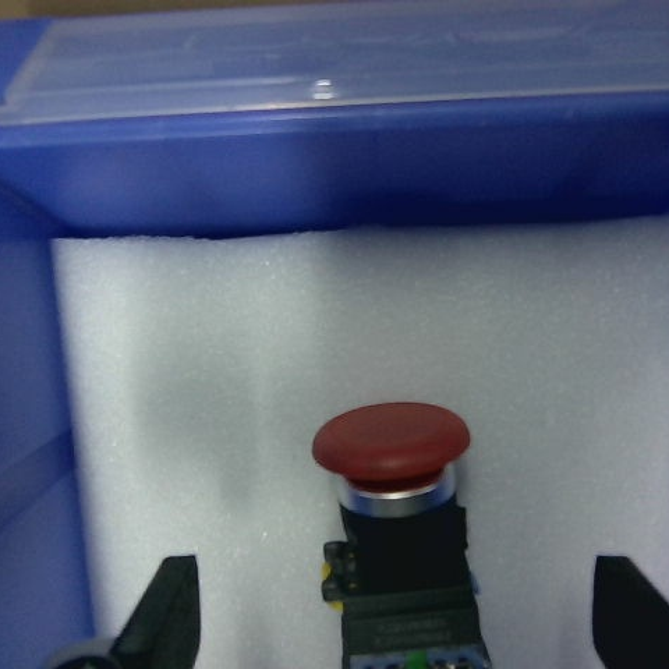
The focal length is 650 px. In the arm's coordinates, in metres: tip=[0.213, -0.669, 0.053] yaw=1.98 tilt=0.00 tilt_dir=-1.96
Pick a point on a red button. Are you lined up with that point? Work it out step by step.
Red button: pixel (386, 446)
Spot straight below the gripper: (402, 568)
Gap right in the image: about -0.004 m
Gap up in the image: about 0.033 m
Image right, in the arm's axes = (cos(yaw), sin(yaw)) = (cos(1.98), sin(1.98)) = (-0.398, 0.917)
Image up, in the arm's axes = (-sin(yaw), cos(yaw)) = (-0.917, -0.398)
Move = gap right * image right + gap up * image up = -0.004 * (-0.398, 0.917) + 0.033 * (-0.917, -0.398) = (-0.029, -0.017) m
Goal = tip + move = (0.213, -0.669) + (-0.029, -0.017) = (0.184, -0.686) m
Length of the move = sqrt((-0.029)^2 + (-0.017)^2) = 0.034 m
Lined up (within 0.02 m)? 0.034 >= 0.02, so no
